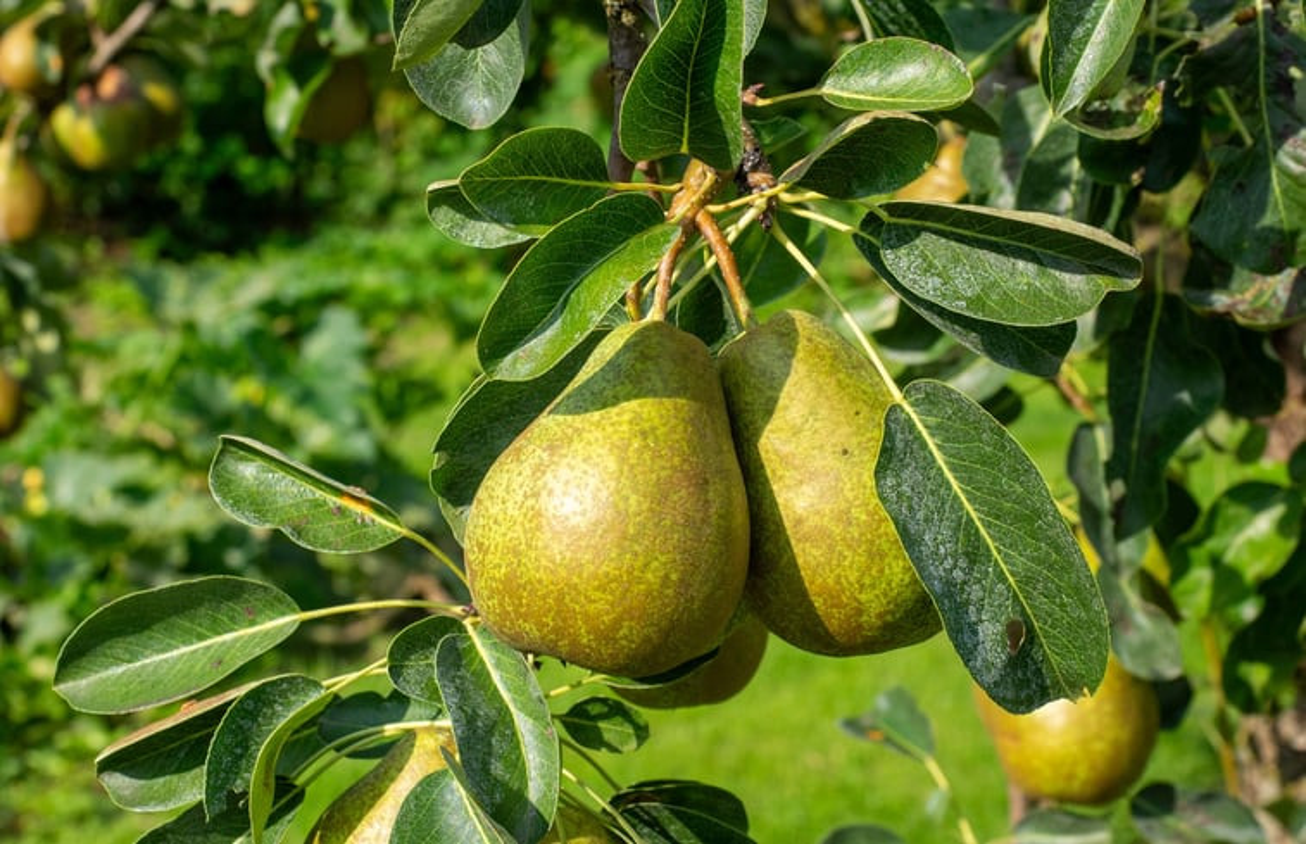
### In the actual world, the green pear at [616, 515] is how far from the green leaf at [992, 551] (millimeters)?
100

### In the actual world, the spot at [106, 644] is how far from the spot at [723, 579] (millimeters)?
188

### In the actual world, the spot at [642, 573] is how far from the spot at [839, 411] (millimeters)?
81

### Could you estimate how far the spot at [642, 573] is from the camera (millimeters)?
573

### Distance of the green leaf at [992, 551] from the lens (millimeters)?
590

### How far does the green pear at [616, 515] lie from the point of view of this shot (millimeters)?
576

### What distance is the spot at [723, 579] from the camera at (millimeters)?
585

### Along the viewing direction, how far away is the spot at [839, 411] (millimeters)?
616

